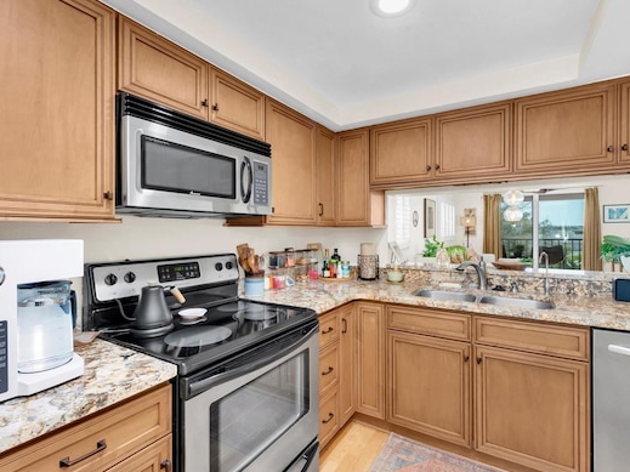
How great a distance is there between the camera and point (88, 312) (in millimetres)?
1521

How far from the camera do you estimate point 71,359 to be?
3.49 feet

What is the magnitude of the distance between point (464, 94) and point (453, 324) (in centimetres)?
152

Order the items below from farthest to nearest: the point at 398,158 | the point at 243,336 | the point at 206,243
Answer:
the point at 398,158, the point at 206,243, the point at 243,336

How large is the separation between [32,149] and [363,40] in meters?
1.55

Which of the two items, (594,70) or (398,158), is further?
(398,158)

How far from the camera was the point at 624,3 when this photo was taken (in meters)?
1.20

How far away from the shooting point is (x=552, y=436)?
1.66 meters

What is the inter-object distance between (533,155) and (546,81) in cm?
43

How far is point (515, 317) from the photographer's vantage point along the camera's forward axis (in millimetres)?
1728

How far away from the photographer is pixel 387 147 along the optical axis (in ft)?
8.57

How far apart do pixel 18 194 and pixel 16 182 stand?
1.5 inches

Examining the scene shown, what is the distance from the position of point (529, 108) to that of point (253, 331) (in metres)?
2.14

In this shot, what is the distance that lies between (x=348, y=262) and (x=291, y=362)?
1.53 metres

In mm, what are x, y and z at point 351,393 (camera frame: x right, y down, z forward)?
(259, 1089, 2271)

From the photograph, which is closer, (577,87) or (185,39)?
(185,39)

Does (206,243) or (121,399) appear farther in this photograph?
(206,243)

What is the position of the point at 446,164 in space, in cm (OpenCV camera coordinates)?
(96, -52, 234)

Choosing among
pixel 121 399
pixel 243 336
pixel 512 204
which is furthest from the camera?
pixel 512 204

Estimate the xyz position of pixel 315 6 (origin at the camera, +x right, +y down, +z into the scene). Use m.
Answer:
(0.01, -1.06, 1.52)

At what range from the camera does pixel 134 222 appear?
5.84 ft

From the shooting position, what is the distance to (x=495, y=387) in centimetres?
181

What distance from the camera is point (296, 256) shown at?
2.79m
